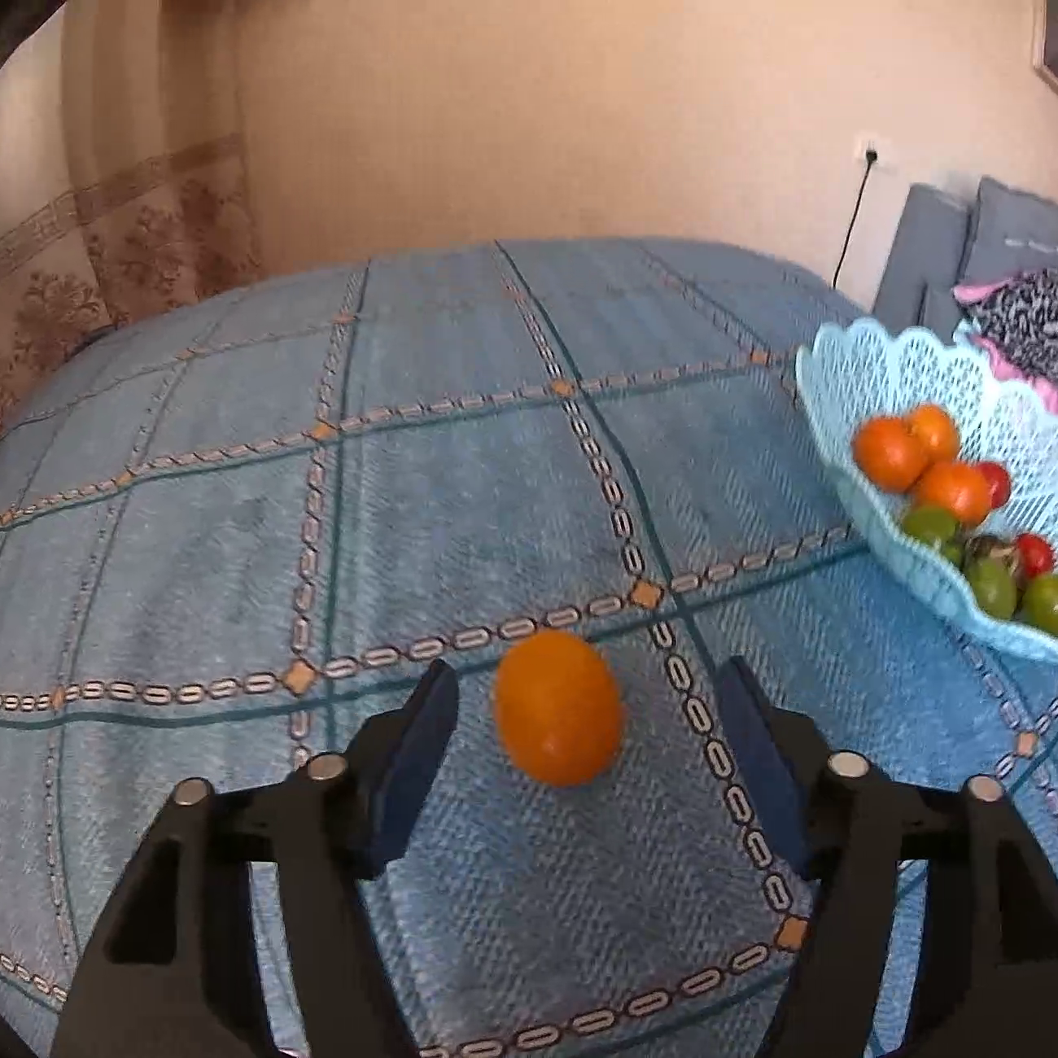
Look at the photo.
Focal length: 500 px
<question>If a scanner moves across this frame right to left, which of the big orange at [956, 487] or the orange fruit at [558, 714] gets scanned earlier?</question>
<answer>The big orange.</answer>
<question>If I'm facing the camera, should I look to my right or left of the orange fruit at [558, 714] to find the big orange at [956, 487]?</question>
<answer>Left.</answer>
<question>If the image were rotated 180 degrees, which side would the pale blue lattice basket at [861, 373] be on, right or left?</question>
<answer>Left.</answer>
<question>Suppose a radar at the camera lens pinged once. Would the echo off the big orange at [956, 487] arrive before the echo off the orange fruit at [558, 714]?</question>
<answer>No.</answer>
